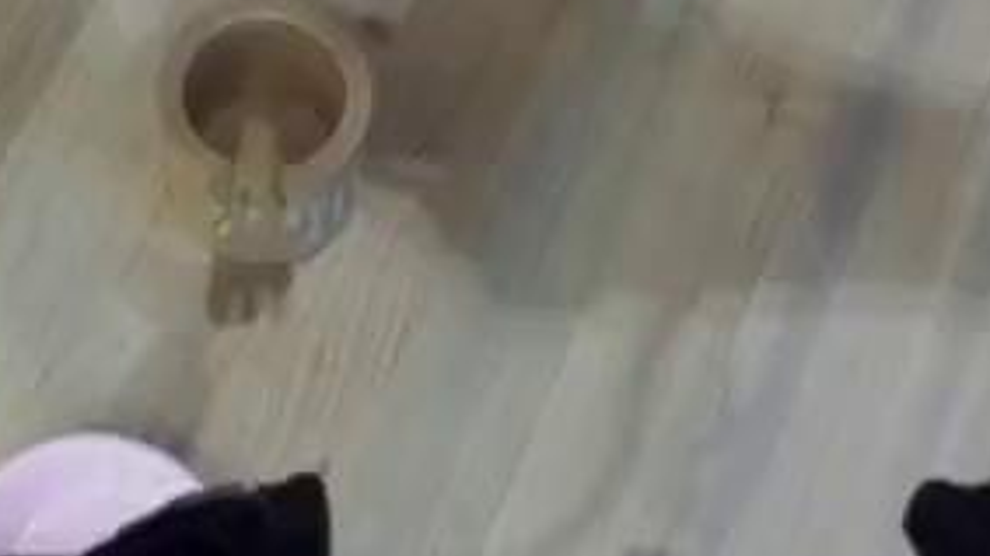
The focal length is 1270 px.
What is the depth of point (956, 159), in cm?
41.2
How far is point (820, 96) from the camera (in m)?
0.413
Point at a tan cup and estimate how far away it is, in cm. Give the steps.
Pixel: (267, 75)
Edge pixels: (267, 1), (267, 264)
Size in pixels = 264 - 1 = 263 px
True size ≈ 7.5 cm
Depth = focal length * true size / size in pixels = 1270 * 7.5 / 263 = 36.2 cm
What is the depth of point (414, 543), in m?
0.372
